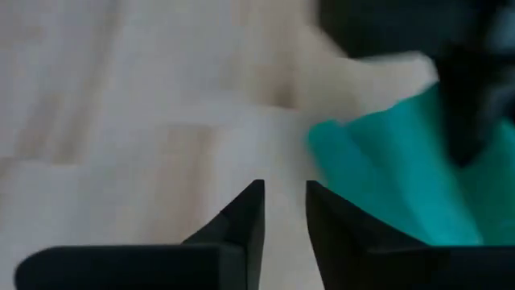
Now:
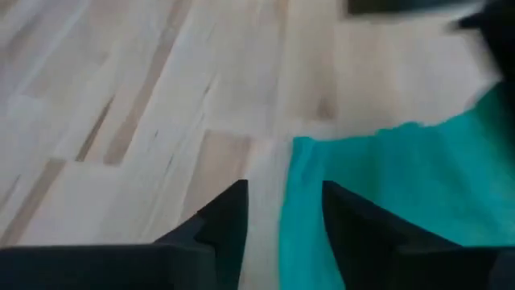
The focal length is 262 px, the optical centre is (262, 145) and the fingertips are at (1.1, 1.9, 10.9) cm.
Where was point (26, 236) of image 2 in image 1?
out of view
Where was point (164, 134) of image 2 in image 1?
[118, 129]
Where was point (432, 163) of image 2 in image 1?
[378, 152]
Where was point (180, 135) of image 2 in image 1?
[135, 130]
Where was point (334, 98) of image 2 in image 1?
[293, 85]
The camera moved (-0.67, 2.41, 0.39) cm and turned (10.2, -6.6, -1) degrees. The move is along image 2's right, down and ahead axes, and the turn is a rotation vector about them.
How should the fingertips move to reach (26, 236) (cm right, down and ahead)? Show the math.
In image 1: out of view, so can't triangulate
Depth ≈ 13.1 cm
Right of the camera ≈ -12.0 cm
Down from the camera ≈ 4.6 cm
Offset = (right, down, depth) − fingertips = (-12.0, 4.6, 13.1) − (1.1, 1.9, 10.9) = (-13.1, 2.7, 2.2) cm
If I closed now, would that point be between the fingertips? no
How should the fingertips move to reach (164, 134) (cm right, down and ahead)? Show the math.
In image 1: (118, 129)
Lens distortion: small
With the camera's turn undone = (118, 129) rotated by (-10.2, 6.6, 1) degrees = (155, 173)
Disparity in y = 173 − 134 = 39 px
Pixels from centre = 173 − 145 = 28 px
Depth = (focal length × move down − pixels from centre × move ahead) / disparity = (262 × 2.41 − 28 × 0.39) / 39 = (631.42 − 10.92) / 39 = 620.5 / 39 = 15.9 cm
Right of the camera = (x − centre x) × depth / focal length = (164 − 262) × 15.9 / 262 = -5.9 cm
Down from the camera = (y − centre y) × depth / focal length = (134 − 145) × 15.9 / 262 = -0.7 cm
Offset = (right, down, depth) − fingertips = (-5.9, -0.7, 15.9) − (1.1, 1.9, 10.9) = (-7.0, -2.6, 5.0) cm
If I closed now, would that point be between the fingertips? no
